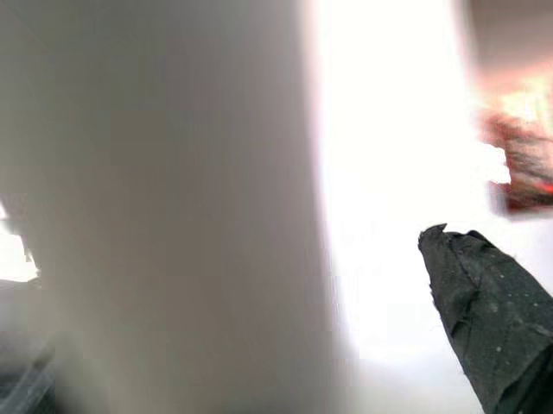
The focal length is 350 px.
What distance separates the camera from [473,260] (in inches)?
3.16

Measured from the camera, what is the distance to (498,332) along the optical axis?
0.223 feet

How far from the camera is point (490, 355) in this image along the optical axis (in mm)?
72

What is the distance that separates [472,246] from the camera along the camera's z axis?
84 millimetres

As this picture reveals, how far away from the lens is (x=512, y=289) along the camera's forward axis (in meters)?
0.071

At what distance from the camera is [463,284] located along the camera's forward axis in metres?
0.078

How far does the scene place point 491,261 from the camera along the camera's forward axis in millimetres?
78
